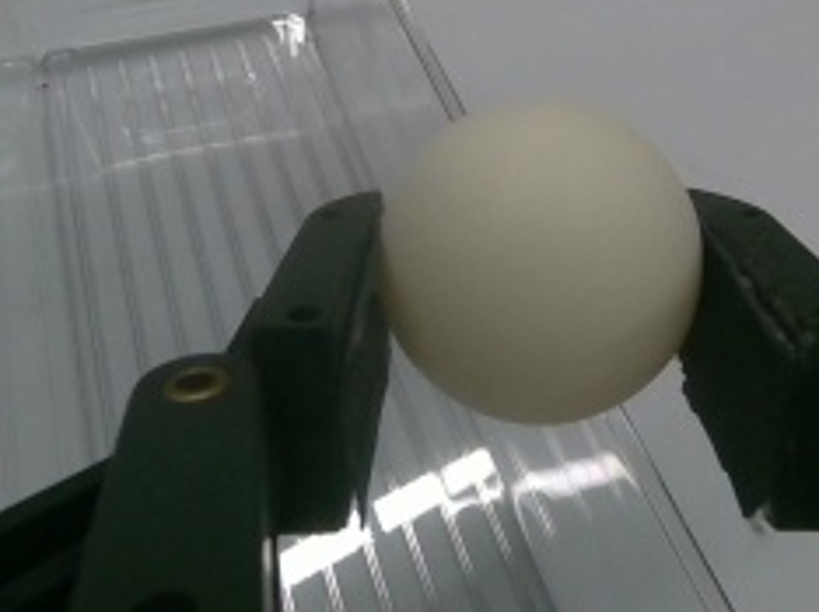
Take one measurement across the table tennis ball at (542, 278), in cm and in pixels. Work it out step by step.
Physical size ≈ 3.3 cm
Edge pixels: (542, 103), (542, 421)
Apparent size = 421 - 103 = 318 px
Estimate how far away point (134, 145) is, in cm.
23.5
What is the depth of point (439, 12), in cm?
29.1
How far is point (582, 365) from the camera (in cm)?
7.2
